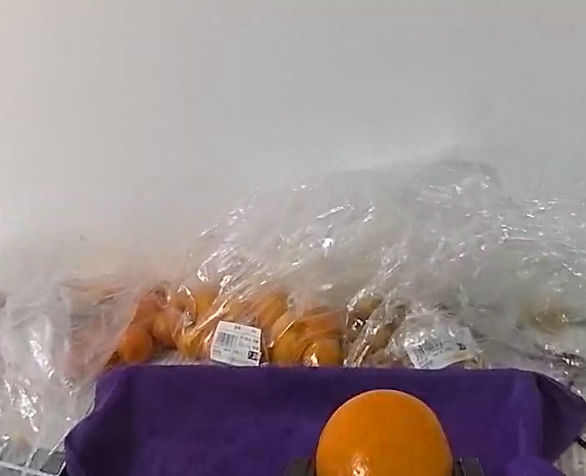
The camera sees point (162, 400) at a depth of 16.0 in.
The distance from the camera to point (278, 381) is 15.1 in.
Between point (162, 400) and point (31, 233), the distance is 14.2 in.
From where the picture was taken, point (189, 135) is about 20.1 in away.
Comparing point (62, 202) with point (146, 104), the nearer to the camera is point (146, 104).
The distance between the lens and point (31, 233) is 24.8 in.
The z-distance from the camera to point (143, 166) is 21.2 in.
